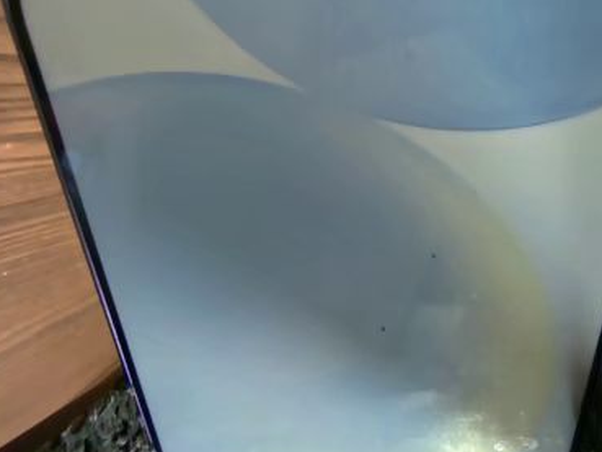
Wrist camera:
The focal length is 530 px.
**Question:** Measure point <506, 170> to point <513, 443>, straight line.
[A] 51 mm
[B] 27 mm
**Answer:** A

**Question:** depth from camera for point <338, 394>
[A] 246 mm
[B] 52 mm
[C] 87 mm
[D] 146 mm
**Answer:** C

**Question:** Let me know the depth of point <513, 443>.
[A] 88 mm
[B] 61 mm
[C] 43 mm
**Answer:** A

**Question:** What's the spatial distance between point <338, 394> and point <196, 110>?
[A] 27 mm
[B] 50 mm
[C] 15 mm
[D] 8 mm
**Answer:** B

